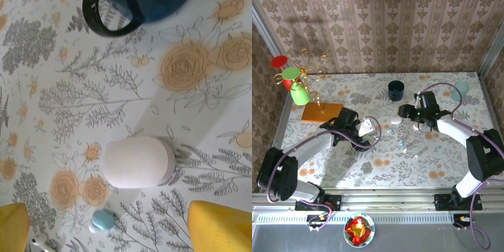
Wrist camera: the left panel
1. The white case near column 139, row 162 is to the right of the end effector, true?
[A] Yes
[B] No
A
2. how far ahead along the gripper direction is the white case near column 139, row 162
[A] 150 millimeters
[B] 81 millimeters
B
